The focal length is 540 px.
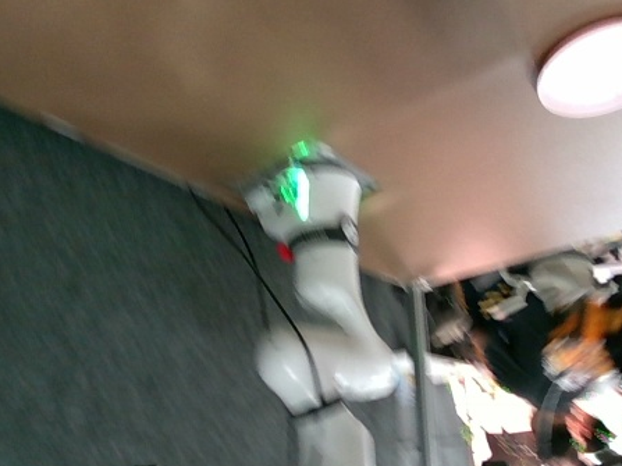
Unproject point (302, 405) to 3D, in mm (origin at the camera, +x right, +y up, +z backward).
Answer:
(-11, -249, -765)

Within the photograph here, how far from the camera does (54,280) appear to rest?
2.688 feet

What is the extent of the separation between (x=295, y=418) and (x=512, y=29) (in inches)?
24.13

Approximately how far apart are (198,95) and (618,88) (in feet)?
2.063

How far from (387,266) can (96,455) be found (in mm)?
880

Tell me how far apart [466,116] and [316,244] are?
0.323 metres

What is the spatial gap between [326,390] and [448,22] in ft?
1.720

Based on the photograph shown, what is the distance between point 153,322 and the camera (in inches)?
36.82

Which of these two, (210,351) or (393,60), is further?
(210,351)

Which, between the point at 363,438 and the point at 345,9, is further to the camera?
the point at 363,438

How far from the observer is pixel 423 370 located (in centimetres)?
151.6

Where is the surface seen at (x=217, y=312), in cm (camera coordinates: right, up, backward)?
(-17.9, -15.5, -106.0)

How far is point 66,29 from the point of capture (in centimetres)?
69.6

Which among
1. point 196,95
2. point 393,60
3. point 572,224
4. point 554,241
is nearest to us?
point 393,60

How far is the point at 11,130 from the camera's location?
83.4cm

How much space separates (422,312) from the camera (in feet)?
5.178

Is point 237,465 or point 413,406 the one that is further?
point 413,406

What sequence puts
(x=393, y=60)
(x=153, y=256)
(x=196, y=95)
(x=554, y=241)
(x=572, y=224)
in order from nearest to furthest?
(x=393, y=60)
(x=196, y=95)
(x=153, y=256)
(x=572, y=224)
(x=554, y=241)

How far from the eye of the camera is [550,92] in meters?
0.798

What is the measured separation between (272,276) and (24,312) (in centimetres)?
53.6

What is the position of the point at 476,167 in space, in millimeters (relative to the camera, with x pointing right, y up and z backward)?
(313, 123, -1004)

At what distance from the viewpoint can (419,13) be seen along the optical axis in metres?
0.675

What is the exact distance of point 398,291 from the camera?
1693 millimetres
